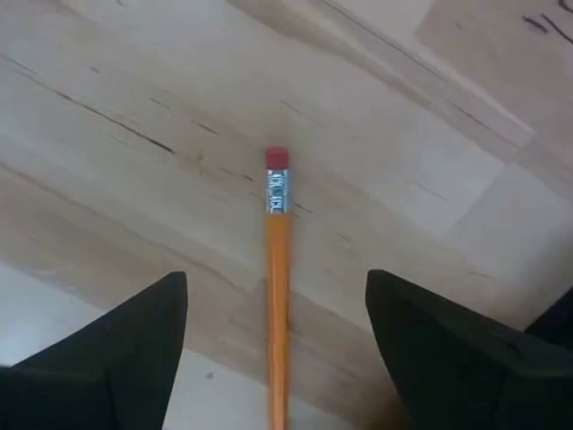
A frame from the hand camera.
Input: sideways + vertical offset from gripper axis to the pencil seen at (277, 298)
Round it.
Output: 0 cm right, 2 cm down.
